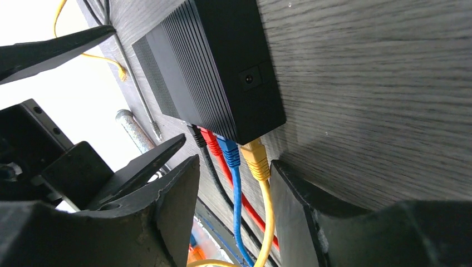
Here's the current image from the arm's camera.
The yellow plug at <252, 149> is on the left or the right of the end effector? Answer: right
